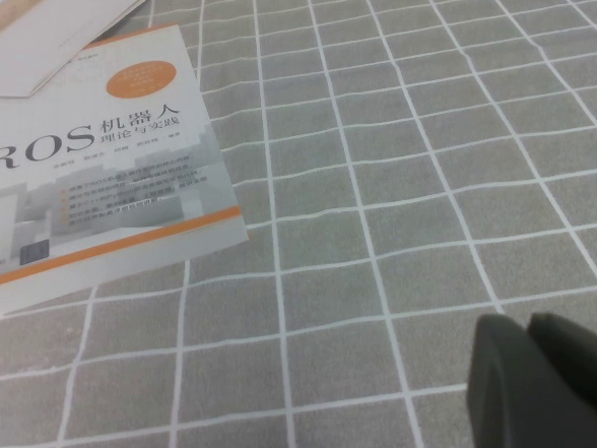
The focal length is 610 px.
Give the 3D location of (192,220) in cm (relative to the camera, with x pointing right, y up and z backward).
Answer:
(-5.5, 0.2, -31.6)

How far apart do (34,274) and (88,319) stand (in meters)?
0.04

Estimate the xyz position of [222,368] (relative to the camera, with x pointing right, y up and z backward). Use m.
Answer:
(-0.032, -0.062, -0.259)

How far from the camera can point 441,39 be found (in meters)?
0.44

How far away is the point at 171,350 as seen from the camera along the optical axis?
0.888 ft

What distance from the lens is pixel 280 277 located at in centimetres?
29.4

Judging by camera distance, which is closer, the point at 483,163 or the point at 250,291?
the point at 250,291

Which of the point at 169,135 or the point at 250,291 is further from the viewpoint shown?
the point at 169,135

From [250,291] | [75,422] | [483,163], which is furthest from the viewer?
[483,163]

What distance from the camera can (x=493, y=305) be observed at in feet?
0.86

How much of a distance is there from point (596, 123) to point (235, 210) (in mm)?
204

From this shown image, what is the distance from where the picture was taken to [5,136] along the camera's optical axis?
0.41m

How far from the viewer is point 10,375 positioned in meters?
0.28

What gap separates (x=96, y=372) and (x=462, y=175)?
207 mm

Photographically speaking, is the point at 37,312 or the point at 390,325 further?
the point at 37,312

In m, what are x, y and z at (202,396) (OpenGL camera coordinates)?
(-0.039, -0.071, -0.251)

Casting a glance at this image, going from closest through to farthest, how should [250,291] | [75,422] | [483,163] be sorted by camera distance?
[75,422] < [250,291] < [483,163]

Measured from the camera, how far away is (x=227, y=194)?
0.33 meters

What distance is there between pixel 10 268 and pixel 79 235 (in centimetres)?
3.7

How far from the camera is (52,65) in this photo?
1.535 feet

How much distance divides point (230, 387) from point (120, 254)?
0.332 ft

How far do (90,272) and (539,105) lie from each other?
26.8cm

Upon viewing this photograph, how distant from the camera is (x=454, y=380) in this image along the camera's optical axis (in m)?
0.24
